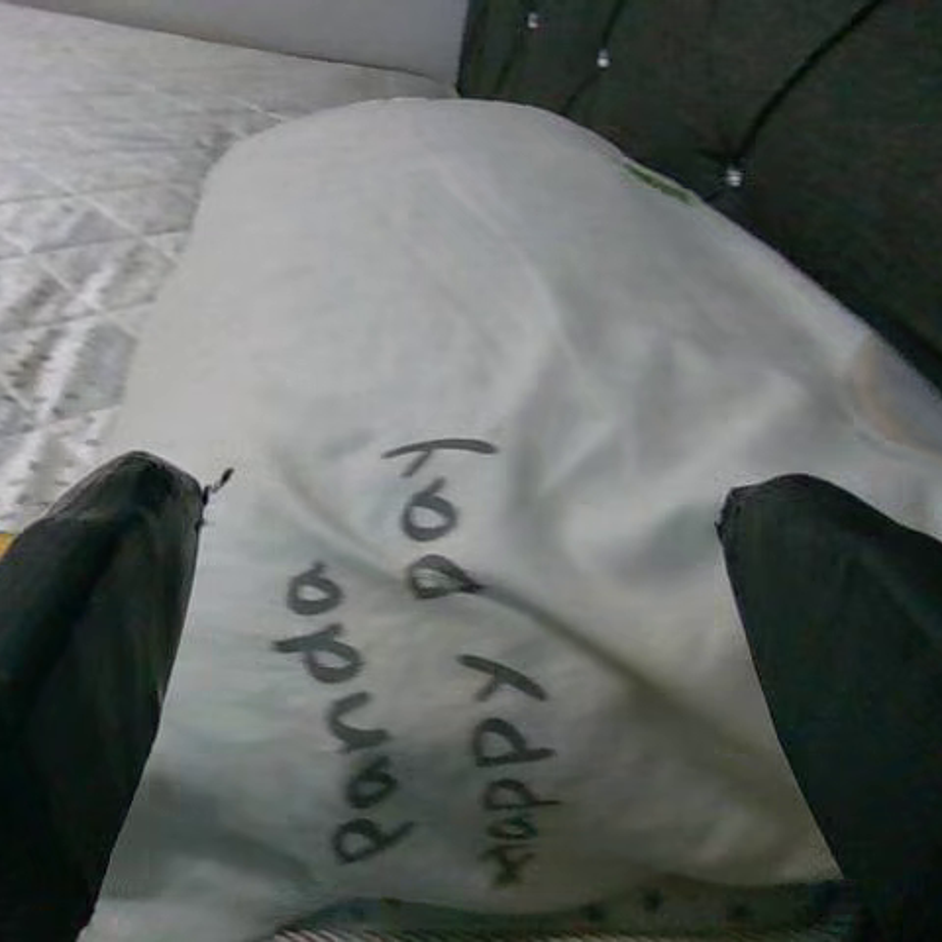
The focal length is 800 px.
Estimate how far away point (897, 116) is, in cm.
34.1
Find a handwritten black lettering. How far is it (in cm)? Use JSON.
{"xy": [332, 662], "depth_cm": 21.9}
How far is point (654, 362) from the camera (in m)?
0.261
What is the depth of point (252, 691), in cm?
22.2
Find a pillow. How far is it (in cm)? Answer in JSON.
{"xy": [489, 367], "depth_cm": 26.0}
